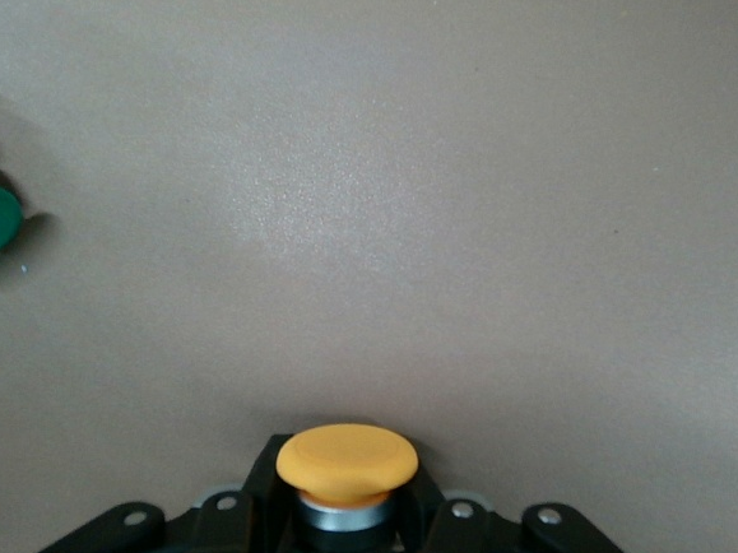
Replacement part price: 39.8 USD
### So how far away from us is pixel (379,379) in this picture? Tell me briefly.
15.9 centimeters.

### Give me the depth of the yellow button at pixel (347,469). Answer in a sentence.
It's roughly 12.4 centimeters from the lens.

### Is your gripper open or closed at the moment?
I can't tell from this view whether it's open or closed.

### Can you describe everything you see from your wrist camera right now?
I see a mostly bare, plain grey surface with a soft patch of reflected light. At the bottom edge are black parts with round metal fasteners, and between them is a rounded yellow piece above a silvery ring. A rounded green object is partly in view at the left edge.

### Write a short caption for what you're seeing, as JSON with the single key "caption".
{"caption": "A yellow rounded piece among black parts over a bare grey surface, with a green object at the left edge"}

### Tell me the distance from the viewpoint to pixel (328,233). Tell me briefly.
Looks like 16.4 centimeters.

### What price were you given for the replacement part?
39.8 USD

